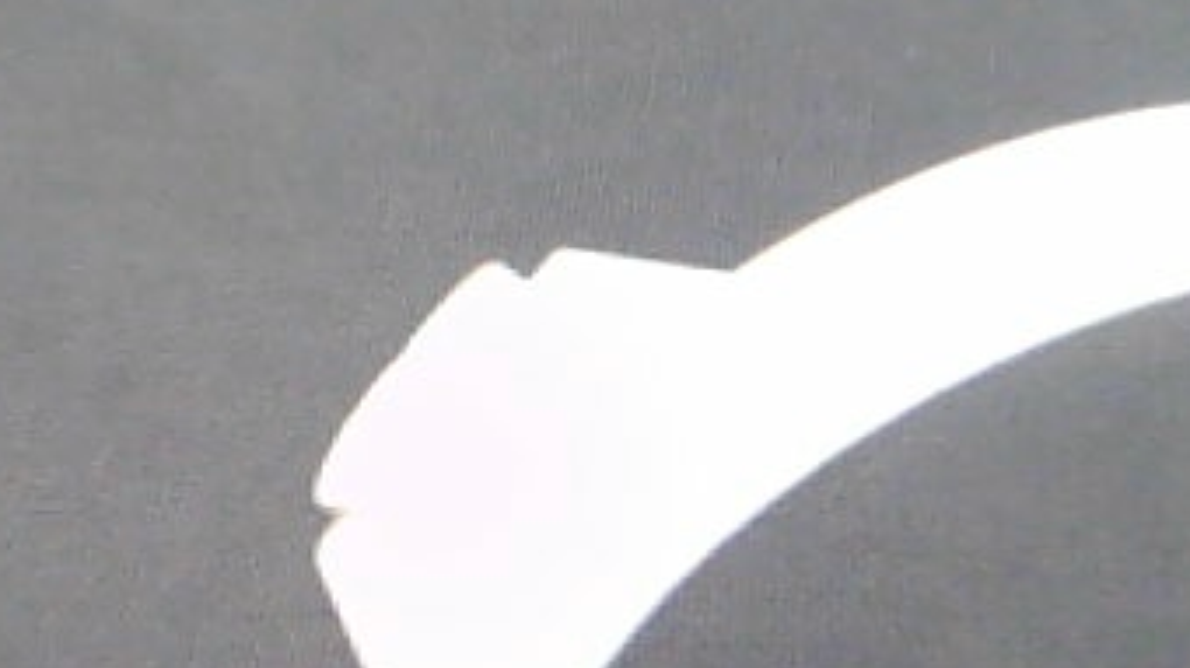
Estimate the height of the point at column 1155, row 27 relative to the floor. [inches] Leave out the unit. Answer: 0.0
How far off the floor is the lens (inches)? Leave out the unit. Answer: 12.6
